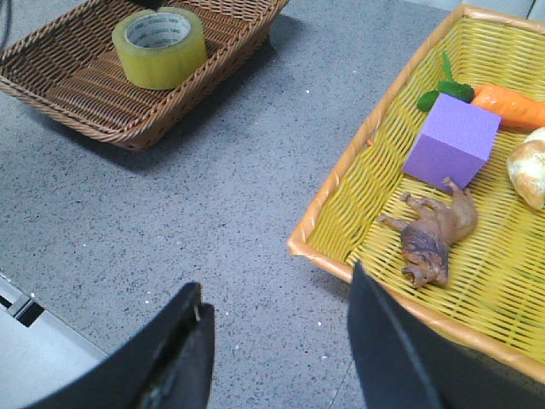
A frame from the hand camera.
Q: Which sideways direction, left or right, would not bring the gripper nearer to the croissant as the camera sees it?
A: left
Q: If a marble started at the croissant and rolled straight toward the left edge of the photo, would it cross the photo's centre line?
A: yes
